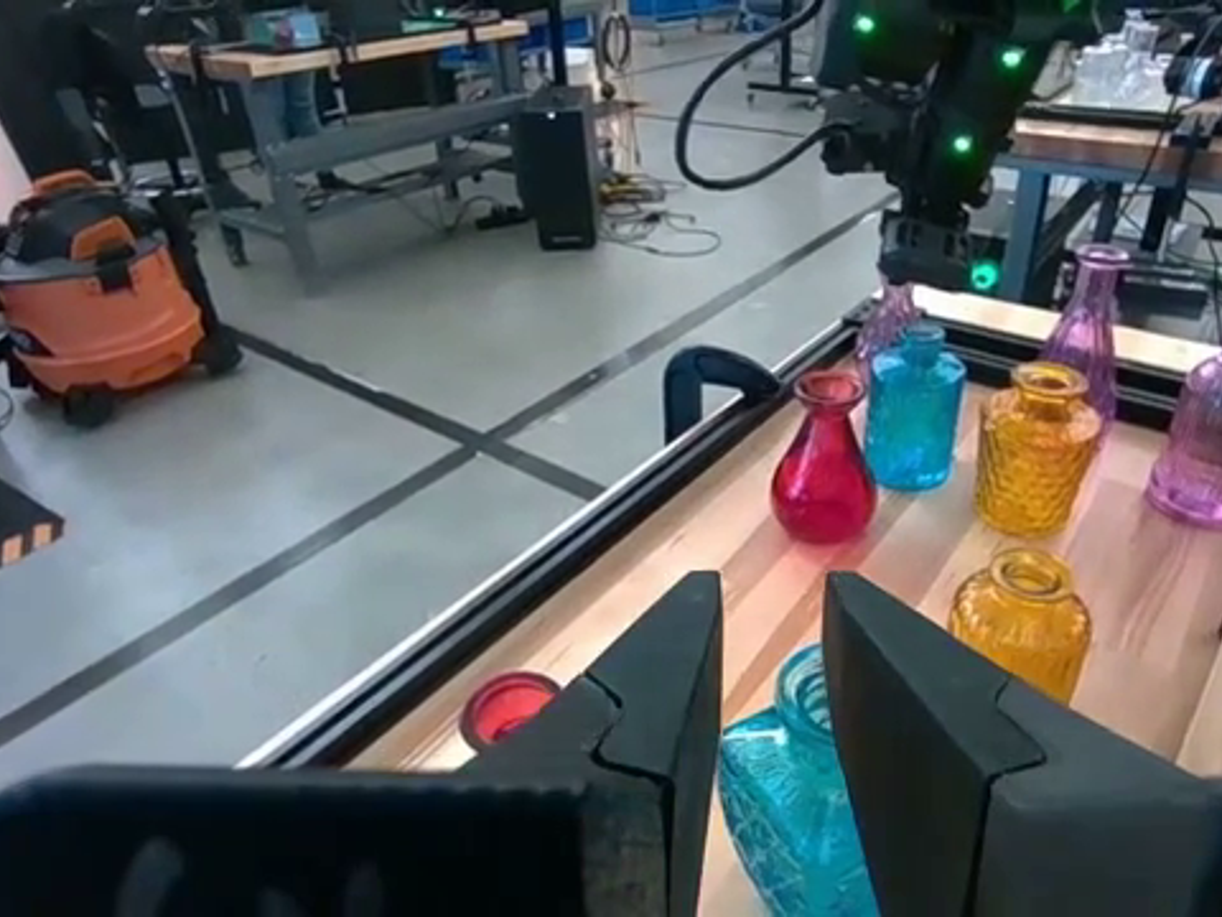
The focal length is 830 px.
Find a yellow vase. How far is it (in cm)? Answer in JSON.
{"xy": [1022, 625], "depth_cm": 35.5}
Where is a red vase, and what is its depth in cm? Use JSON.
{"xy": [823, 492], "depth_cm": 51.4}
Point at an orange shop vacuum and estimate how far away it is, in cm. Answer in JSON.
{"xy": [87, 263], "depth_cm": 228.2}
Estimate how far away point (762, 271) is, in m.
3.314
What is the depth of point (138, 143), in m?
3.482
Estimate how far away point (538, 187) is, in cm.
345.3
